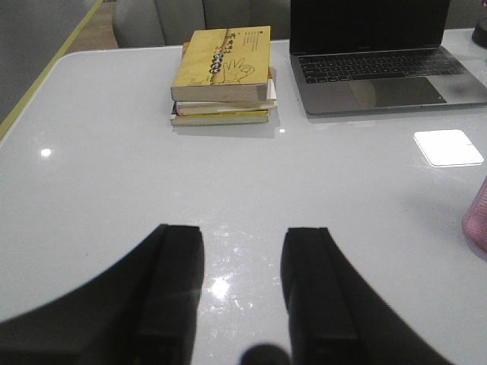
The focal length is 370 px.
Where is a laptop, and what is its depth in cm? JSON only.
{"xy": [366, 55], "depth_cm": 72.6}
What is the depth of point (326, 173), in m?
0.497
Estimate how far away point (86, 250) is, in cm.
41.9
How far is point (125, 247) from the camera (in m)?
0.421
